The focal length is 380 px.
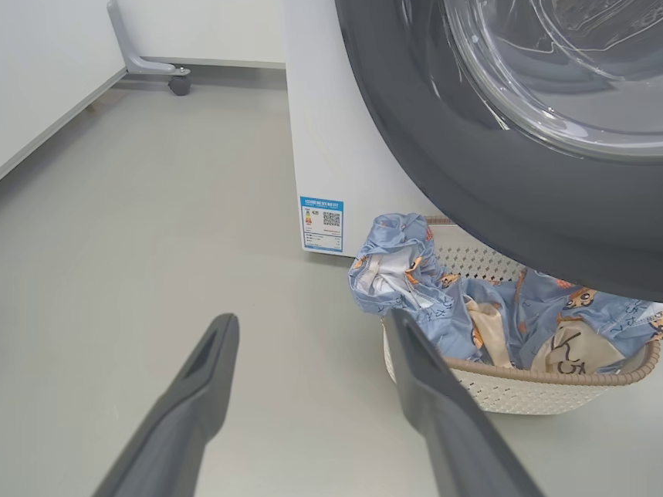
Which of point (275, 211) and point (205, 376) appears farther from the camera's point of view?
point (275, 211)

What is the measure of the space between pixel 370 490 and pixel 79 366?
44.6cm

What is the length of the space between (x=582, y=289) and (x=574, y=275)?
10.5 centimetres

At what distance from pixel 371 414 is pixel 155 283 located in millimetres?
421

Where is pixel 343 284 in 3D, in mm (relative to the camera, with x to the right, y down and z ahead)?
(19, 61, 641)

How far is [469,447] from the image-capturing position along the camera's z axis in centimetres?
6.6

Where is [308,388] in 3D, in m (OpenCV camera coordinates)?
(-0.032, 0.192, 0.507)

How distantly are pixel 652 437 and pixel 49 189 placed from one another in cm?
117.4

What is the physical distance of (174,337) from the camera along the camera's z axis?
56.1cm

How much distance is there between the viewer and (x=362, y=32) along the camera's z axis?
381mm

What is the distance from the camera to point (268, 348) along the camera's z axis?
55.0cm

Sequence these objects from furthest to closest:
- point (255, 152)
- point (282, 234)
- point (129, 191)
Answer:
point (255, 152) → point (129, 191) → point (282, 234)

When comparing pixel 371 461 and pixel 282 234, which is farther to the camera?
pixel 282 234

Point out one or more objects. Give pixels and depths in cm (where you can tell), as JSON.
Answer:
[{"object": "basket", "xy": [528, 391], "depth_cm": 39.8}, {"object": "clothes", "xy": [427, 290], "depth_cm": 41.0}, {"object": "door", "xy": [505, 191]}]

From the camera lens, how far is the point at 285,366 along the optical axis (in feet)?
1.739

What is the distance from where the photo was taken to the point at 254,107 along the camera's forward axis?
1107 millimetres

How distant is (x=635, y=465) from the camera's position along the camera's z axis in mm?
440

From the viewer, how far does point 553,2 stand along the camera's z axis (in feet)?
1.275
